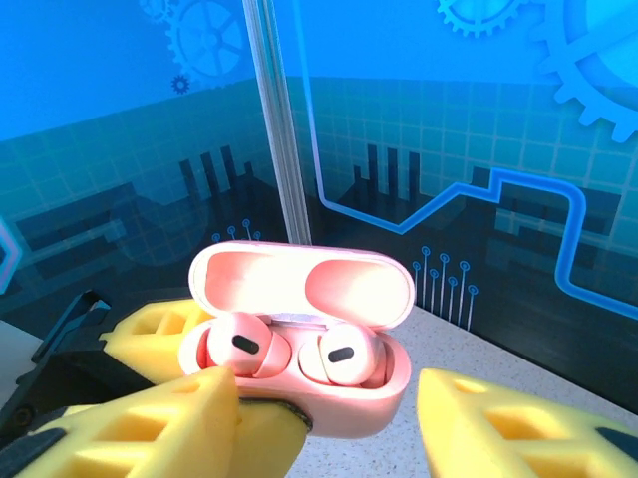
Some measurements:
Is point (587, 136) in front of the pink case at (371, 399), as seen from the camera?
No.
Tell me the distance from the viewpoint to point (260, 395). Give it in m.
Approx. 0.098 m.
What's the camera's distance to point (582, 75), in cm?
Approx. 40.4 cm.
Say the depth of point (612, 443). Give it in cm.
Approx. 5.8 cm.
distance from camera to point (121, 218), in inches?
Approx. 26.3 in.
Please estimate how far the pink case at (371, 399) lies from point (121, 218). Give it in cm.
Approx. 67.8 cm.
